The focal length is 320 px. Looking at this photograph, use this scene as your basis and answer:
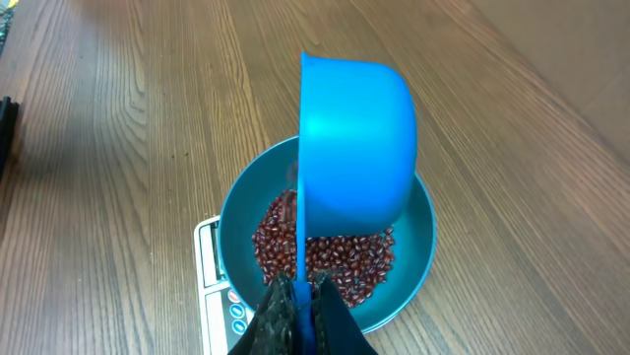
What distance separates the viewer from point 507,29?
46.4 cm

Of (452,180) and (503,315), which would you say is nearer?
(503,315)

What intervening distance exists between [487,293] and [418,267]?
0.120m

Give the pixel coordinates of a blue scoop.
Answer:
[355,148]

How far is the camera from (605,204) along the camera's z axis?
0.331 meters

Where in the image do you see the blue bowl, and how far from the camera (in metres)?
[423,237], 0.249 metres

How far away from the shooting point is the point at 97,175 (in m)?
0.426

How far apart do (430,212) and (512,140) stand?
0.715 feet

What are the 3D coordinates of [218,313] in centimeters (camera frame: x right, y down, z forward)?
(-9.0, 13.1, 30.5)

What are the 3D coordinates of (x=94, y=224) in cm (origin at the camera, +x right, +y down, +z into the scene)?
(-26.7, 5.9, 38.8)

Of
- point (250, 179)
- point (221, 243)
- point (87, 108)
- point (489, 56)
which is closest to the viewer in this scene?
point (221, 243)

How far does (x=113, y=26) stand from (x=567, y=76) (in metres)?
0.742

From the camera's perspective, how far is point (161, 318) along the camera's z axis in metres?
0.324

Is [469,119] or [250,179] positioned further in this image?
[469,119]

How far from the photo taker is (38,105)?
51.1 centimetres

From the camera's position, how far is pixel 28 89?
0.535 meters

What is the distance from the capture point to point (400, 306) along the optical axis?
0.689 feet

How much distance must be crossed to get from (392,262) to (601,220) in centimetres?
23.1

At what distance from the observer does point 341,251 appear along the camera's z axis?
0.284m
